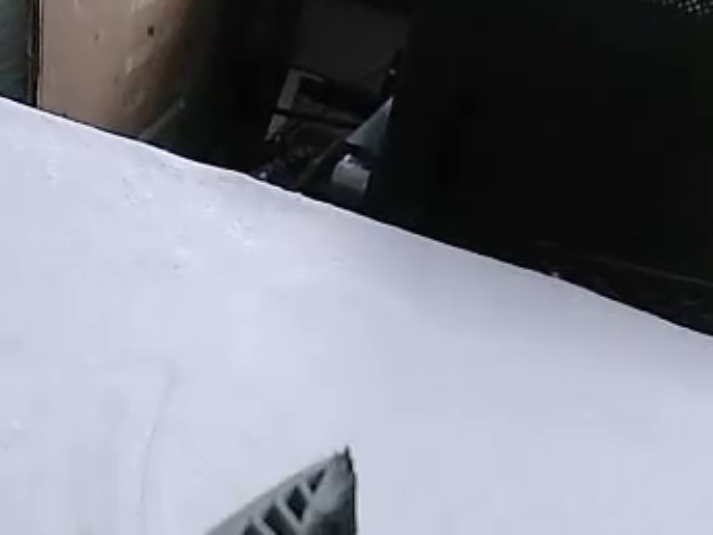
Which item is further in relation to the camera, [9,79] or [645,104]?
[9,79]

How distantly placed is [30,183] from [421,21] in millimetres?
276

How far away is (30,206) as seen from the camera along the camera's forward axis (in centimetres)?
47.4

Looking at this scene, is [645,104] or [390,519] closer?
[390,519]

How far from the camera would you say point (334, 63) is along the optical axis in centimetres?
221.8

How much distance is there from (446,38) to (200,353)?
31.8cm

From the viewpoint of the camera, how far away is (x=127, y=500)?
33.4cm

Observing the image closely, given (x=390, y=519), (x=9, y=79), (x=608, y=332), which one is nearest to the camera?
(x=390, y=519)

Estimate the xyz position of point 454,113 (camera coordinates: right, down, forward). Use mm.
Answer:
(70, -110, 663)

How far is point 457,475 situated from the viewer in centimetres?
38.1

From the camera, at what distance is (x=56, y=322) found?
40.7 cm

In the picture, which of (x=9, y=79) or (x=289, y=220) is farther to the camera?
(x=9, y=79)

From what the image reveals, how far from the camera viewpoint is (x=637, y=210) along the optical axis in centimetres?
67.2

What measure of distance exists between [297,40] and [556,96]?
1.664 meters

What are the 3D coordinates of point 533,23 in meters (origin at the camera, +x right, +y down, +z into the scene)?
(0.115, -0.158, 0.603)

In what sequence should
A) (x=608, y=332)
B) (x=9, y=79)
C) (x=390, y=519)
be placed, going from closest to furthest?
(x=390, y=519) → (x=608, y=332) → (x=9, y=79)

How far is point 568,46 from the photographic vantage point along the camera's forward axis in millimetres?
606

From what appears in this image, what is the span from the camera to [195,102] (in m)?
2.086

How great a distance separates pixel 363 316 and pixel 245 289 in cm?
5.9

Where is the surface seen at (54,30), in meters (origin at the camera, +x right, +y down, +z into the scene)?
(-0.428, -0.338, 1.387)

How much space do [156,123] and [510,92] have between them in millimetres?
1372

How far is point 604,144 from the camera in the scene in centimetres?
64.5

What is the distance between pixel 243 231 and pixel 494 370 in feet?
0.499
